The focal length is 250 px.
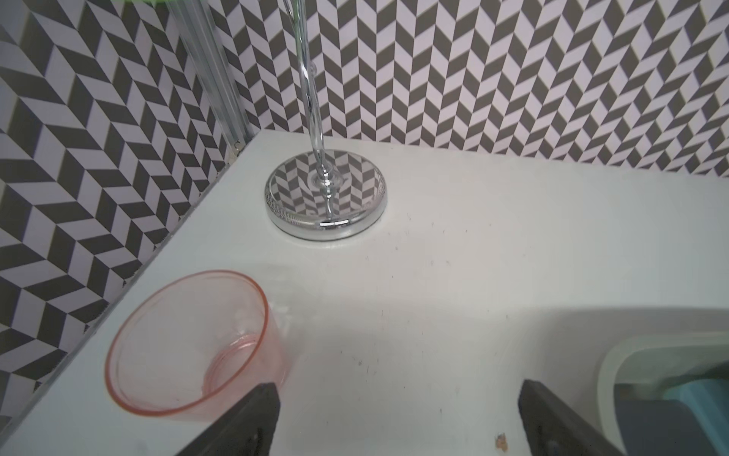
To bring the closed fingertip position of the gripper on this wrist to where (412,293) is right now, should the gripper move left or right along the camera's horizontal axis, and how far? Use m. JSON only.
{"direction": "right", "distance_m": 0.035}

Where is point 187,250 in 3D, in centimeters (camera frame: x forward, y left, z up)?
(26.7, 19.9, -1.4)

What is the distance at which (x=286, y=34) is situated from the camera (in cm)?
36.3

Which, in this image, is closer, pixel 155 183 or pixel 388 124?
pixel 155 183

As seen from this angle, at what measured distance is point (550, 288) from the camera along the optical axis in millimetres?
257

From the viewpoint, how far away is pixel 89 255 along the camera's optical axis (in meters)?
0.26

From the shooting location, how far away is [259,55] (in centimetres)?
38.4

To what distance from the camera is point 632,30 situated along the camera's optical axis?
1.080 feet

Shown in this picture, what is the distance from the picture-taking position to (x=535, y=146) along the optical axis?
43.9 centimetres

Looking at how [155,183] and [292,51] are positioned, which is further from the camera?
[292,51]

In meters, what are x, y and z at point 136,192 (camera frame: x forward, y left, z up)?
(0.304, 0.288, 0.049)

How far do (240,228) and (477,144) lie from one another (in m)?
0.39

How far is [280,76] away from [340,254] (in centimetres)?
30.6

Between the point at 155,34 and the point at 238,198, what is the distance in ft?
0.68

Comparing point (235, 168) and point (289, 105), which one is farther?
point (289, 105)

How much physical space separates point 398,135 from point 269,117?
0.750 ft

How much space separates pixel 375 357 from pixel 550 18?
17.26 inches

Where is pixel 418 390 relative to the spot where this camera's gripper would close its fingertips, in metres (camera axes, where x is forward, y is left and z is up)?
(0.097, -0.031, -0.058)

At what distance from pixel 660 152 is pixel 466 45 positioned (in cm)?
37.6

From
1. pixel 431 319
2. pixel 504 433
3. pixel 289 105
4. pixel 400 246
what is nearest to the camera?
pixel 504 433

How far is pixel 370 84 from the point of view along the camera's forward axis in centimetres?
39.7

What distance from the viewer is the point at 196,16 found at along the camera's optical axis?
13.24 inches

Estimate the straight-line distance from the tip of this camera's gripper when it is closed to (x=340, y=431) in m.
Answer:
0.11

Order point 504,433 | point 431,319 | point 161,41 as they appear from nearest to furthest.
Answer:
point 504,433
point 431,319
point 161,41

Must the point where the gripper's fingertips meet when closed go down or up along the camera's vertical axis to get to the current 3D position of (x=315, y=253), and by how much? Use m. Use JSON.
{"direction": "up", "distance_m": 0.034}

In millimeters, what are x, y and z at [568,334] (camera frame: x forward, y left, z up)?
(227, -170, -82)

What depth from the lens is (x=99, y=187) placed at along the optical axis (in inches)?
10.55
